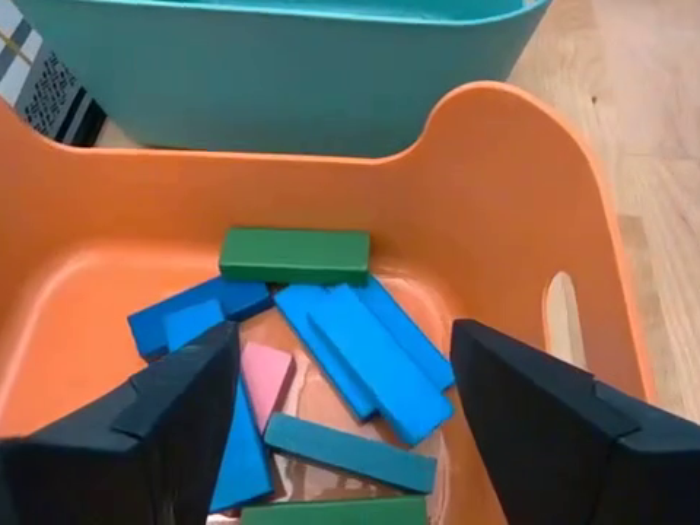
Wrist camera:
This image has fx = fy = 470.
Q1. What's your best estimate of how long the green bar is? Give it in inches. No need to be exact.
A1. 3

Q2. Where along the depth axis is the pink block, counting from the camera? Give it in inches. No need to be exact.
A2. 9

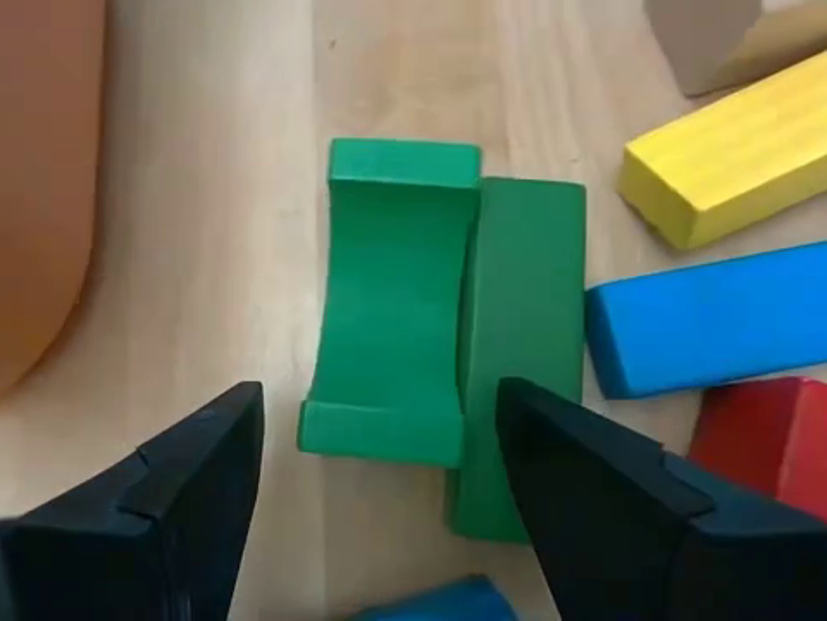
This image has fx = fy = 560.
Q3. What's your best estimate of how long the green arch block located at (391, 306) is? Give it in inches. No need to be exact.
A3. 2

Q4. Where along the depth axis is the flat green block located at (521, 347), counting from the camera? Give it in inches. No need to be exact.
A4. 4

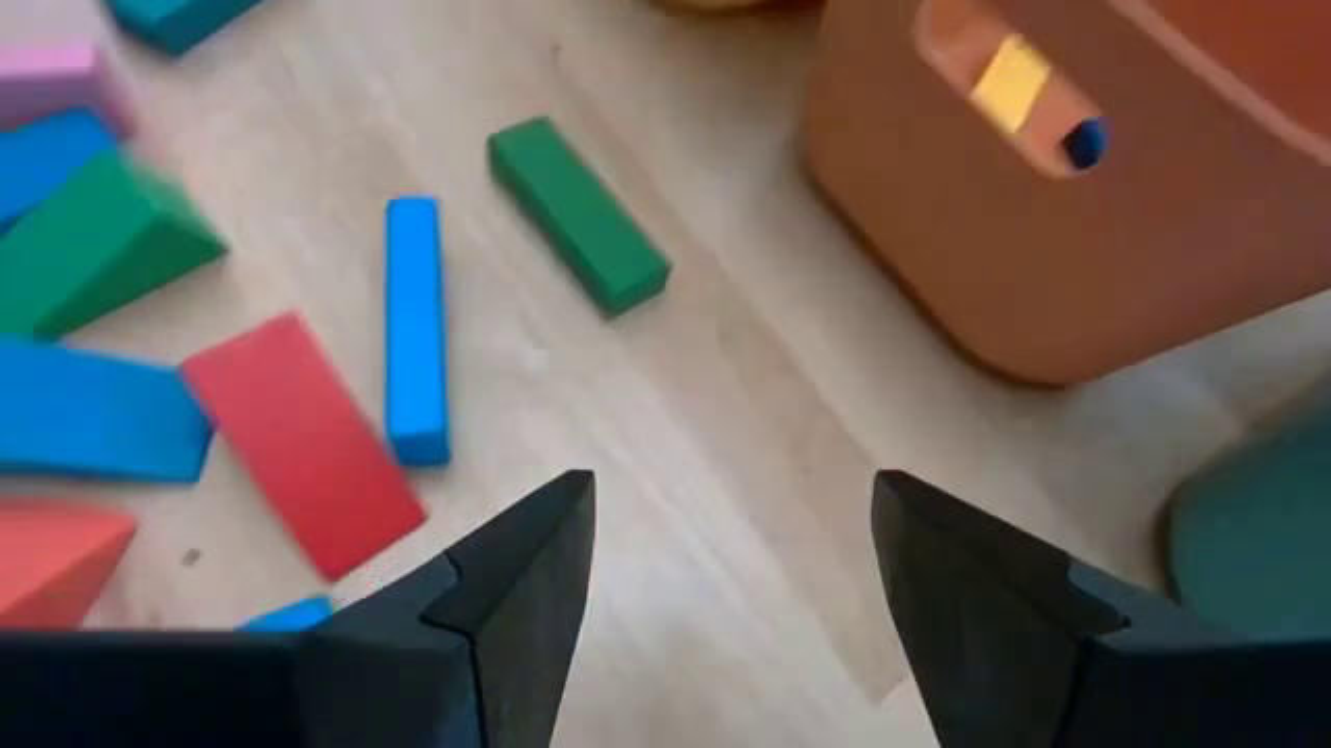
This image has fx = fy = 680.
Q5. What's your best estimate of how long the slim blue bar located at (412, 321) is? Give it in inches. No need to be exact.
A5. 3

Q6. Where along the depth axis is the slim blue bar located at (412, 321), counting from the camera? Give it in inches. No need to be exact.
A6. 7

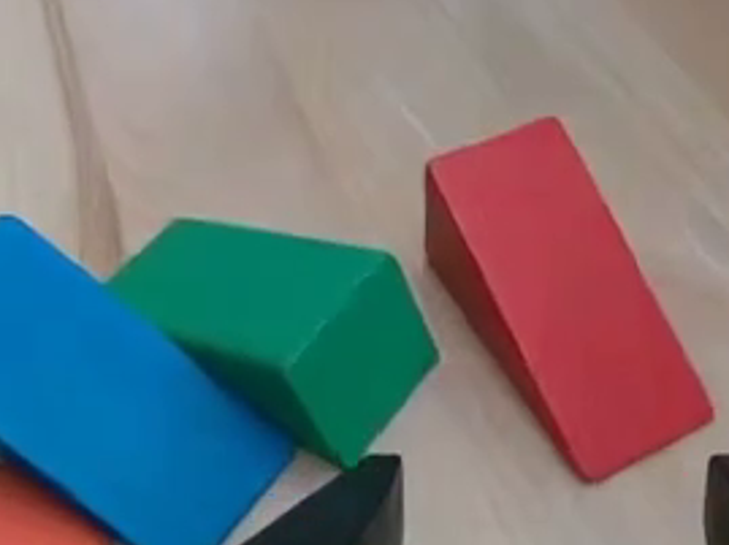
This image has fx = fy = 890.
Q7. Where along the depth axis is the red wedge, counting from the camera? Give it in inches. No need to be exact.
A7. 6

